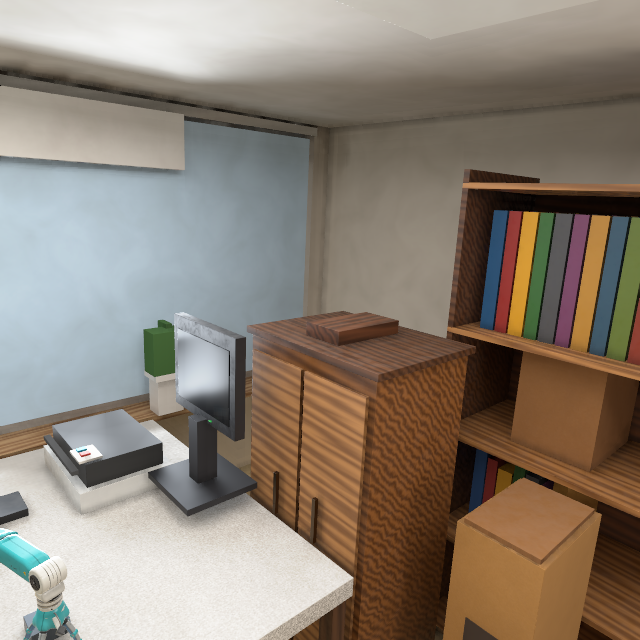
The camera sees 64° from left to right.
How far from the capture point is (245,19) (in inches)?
64.91

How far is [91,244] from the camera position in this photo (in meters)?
2.930

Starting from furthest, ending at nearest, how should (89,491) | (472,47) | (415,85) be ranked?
(415,85), (89,491), (472,47)

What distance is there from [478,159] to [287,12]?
6.238 feet

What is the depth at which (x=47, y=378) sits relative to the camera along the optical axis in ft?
9.570

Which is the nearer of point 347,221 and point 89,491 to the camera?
point 89,491

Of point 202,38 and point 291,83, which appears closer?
point 202,38

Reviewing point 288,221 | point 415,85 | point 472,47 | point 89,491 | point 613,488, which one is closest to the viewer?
point 472,47

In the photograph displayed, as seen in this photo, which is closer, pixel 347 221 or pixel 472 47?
pixel 472 47

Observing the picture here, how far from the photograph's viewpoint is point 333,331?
2.042 meters

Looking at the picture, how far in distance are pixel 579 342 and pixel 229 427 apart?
1.454 m

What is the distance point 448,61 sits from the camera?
6.628 ft

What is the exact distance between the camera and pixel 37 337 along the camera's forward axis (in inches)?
111.72

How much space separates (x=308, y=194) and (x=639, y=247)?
101.95 inches

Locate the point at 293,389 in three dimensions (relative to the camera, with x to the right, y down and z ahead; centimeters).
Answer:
(-10.9, 28.5, 209.0)

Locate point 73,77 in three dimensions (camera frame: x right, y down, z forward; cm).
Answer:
(-127.8, -125.7, 264.3)

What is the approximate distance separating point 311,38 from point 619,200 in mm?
1554

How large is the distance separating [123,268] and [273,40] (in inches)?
68.63

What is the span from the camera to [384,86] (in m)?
2.510

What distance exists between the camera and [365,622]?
2.019 m

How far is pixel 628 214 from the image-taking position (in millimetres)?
2304

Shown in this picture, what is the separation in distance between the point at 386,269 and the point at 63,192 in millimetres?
2169

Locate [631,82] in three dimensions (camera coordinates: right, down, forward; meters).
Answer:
(1.350, -1.029, 2.209)
